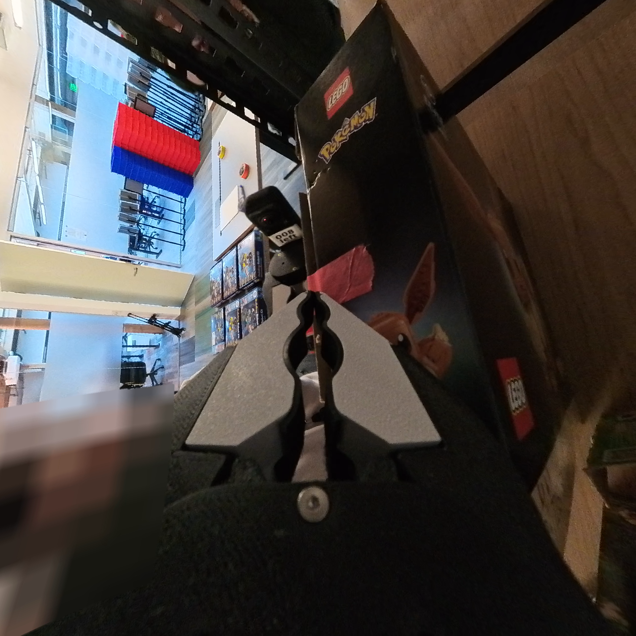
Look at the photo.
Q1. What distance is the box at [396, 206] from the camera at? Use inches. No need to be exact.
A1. Depth: 5 inches.

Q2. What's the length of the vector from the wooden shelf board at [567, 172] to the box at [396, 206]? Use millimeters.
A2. Just about 311 millimeters.

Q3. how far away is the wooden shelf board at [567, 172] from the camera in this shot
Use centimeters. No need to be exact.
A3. 29 centimeters, roughly.

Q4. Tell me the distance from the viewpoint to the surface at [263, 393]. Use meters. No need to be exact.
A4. That's 0.08 meters.

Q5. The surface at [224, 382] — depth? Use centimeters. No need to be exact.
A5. About 8 centimeters from the camera.

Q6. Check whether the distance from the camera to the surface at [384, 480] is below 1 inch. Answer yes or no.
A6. no

